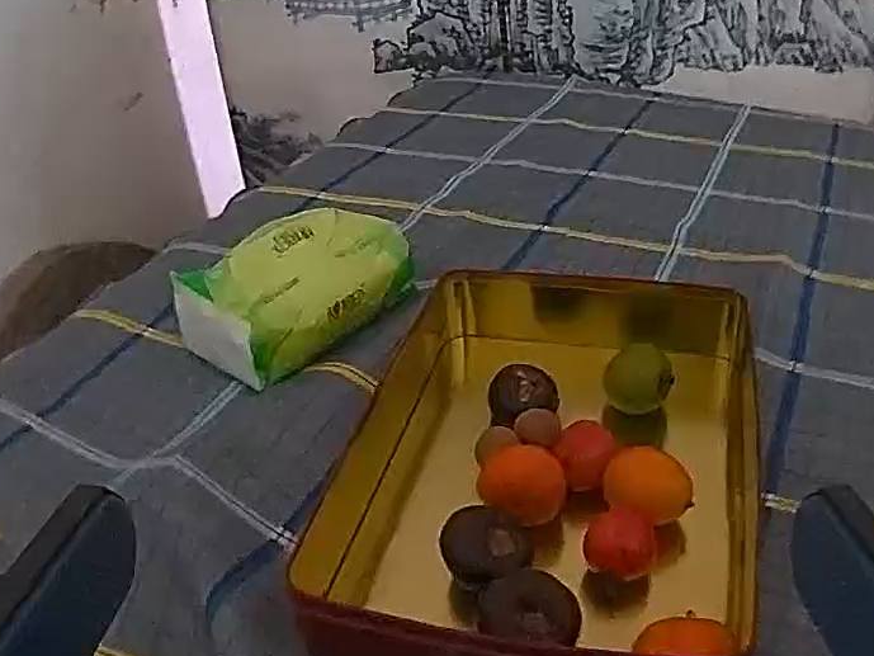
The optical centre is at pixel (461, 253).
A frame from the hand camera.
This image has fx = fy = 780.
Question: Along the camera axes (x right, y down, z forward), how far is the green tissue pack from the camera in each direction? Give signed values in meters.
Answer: (-0.083, 0.003, 0.467)

